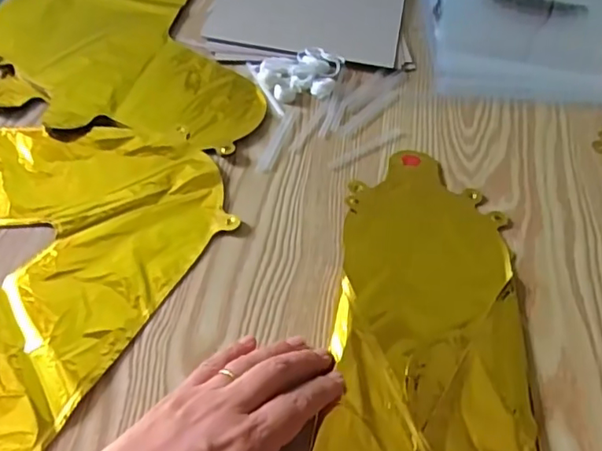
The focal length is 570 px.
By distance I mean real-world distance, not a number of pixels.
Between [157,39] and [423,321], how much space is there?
1.280 ft

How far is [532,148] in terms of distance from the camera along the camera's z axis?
0.50 meters

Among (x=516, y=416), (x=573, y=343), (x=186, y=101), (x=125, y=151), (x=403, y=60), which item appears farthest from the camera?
(x=403, y=60)

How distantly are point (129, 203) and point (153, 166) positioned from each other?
41 mm

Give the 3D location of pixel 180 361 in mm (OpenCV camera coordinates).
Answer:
(-75, 85, 355)

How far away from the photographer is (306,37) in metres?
0.58

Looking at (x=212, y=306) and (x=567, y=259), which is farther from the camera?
(x=567, y=259)

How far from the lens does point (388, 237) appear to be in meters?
0.42

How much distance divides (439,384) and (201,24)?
436 mm

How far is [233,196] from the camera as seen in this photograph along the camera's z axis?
17.52 inches

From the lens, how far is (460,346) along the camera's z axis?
363mm

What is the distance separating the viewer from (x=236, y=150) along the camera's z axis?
47.5cm

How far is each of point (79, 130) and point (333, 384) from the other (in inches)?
12.02

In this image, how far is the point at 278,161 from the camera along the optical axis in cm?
47.4

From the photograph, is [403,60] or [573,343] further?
[403,60]

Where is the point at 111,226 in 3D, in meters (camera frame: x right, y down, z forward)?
(-0.140, 0.001, 0.420)

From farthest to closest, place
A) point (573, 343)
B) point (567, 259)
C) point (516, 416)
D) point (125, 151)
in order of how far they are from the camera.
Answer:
point (125, 151) > point (567, 259) > point (573, 343) > point (516, 416)

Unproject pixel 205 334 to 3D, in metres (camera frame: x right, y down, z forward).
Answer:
(-0.062, 0.070, 0.368)

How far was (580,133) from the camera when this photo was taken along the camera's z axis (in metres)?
0.52

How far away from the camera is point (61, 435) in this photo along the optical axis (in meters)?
0.32

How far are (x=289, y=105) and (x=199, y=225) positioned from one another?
161 mm

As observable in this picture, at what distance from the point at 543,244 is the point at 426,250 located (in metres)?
0.09

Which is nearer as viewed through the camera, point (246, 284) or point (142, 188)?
point (246, 284)
